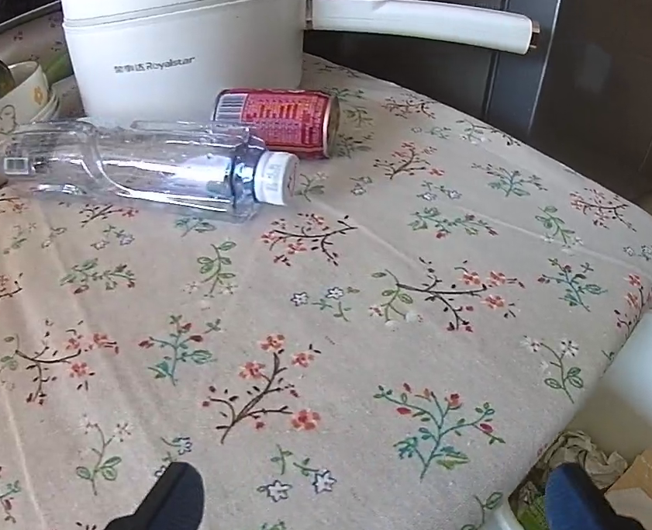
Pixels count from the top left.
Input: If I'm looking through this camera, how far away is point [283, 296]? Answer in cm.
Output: 24.7
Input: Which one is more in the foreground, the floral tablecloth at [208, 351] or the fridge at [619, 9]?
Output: floral tablecloth
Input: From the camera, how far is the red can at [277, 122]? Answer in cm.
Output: 32.4
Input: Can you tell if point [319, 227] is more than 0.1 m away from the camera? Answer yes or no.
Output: Yes
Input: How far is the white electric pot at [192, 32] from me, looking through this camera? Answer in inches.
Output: 12.5
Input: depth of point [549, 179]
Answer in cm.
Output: 33.7
